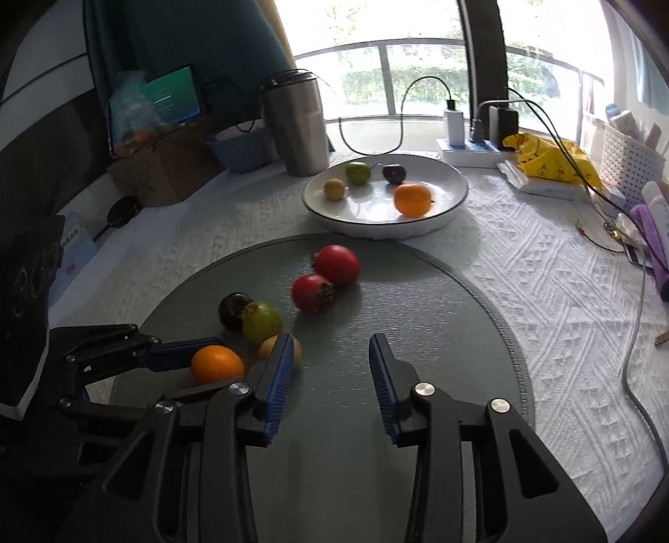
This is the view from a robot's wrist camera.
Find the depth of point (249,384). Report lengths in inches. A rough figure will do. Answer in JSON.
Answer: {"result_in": 3}
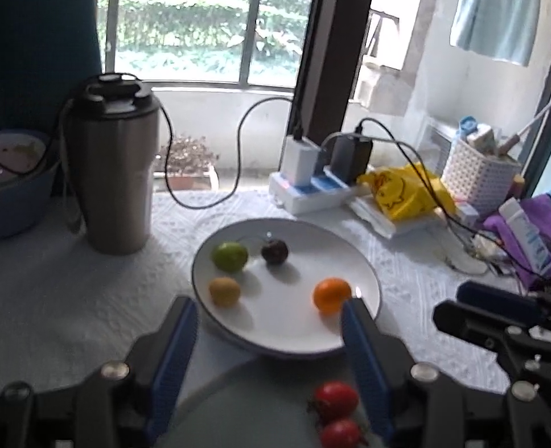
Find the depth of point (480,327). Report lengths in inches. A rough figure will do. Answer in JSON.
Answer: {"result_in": 6}
